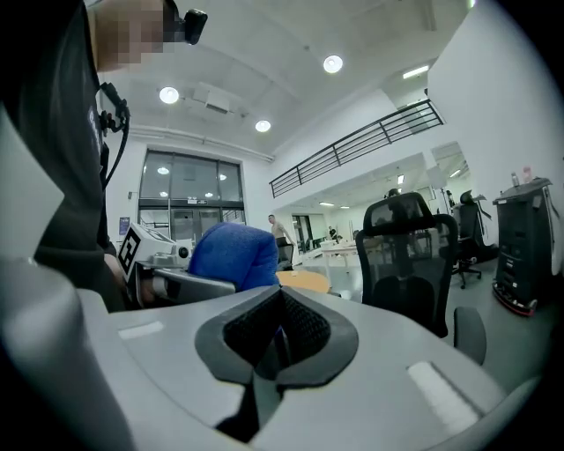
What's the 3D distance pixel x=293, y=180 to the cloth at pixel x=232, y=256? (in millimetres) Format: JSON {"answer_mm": 4975}
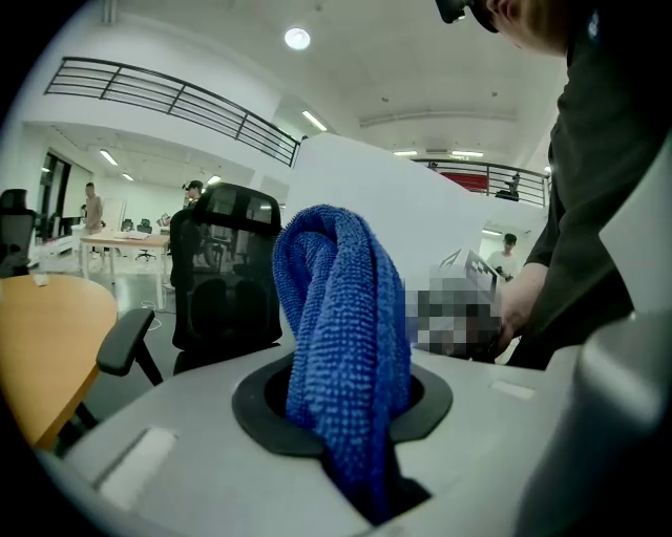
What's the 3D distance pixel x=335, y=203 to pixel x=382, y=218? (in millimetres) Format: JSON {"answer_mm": 907}
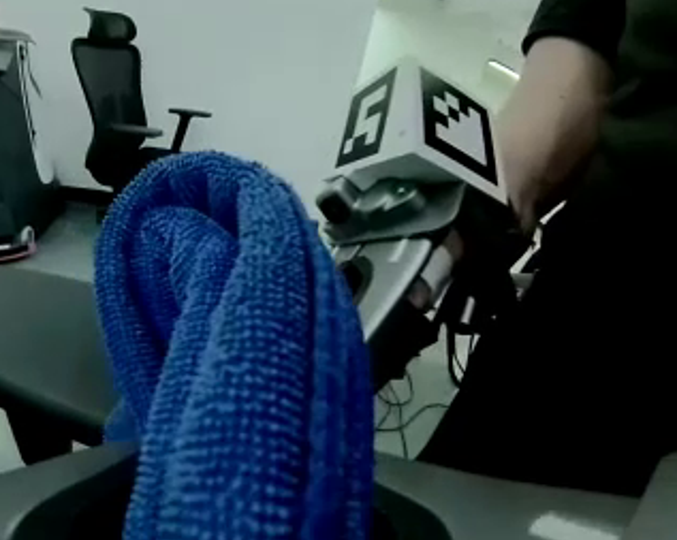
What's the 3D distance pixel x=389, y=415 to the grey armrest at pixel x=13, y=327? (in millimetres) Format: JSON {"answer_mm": 1225}
